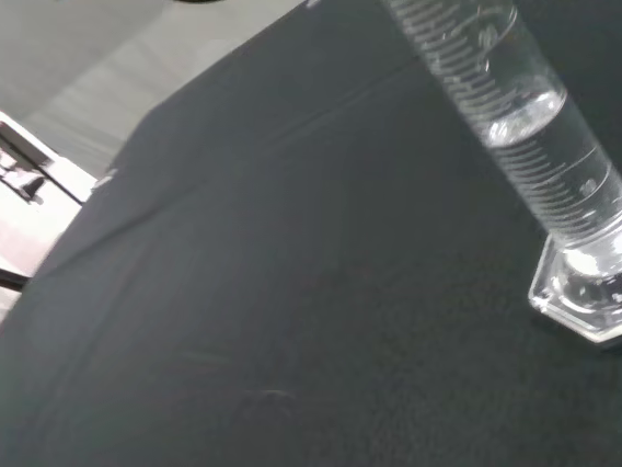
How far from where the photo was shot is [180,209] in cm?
57.8

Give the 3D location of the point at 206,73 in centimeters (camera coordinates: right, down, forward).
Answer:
(-13.7, -20.9, 87.7)

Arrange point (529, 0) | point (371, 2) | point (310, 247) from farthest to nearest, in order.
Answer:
1. point (371, 2)
2. point (529, 0)
3. point (310, 247)

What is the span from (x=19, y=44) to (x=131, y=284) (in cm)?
148.8

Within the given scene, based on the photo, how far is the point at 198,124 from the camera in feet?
2.406

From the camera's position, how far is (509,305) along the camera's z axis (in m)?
0.247

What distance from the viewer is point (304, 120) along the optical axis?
0.524m

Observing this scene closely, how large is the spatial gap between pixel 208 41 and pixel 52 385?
132.4 cm

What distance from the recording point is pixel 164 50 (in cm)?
171.6

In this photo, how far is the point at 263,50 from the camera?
0.766 m

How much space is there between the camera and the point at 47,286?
0.688 metres

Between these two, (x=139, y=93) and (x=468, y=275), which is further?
(x=139, y=93)

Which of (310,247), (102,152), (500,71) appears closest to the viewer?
(500,71)

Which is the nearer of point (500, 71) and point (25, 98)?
point (500, 71)

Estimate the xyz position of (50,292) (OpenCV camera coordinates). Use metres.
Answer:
(-0.259, 0.059, 0.669)

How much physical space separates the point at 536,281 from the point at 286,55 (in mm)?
504

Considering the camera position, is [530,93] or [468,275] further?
[468,275]

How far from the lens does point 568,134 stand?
18.7 centimetres

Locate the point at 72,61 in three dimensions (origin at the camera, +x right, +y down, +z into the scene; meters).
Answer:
(-0.631, -0.455, 1.782)

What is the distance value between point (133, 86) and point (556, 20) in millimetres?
1586

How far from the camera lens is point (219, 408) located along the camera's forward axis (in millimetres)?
327

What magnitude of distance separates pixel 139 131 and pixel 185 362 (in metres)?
0.611

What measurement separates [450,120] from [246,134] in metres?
0.263
